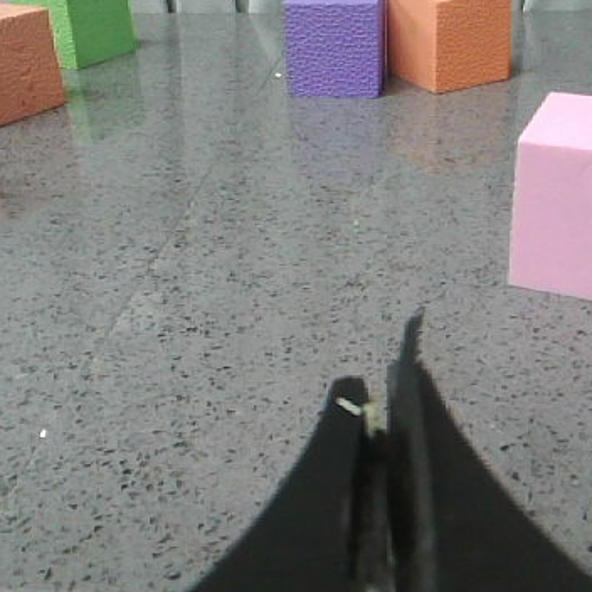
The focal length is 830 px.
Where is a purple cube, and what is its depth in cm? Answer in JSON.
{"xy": [333, 21], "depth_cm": 51.3}
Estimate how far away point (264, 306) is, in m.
0.308
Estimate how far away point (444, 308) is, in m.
0.304
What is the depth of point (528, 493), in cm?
22.1
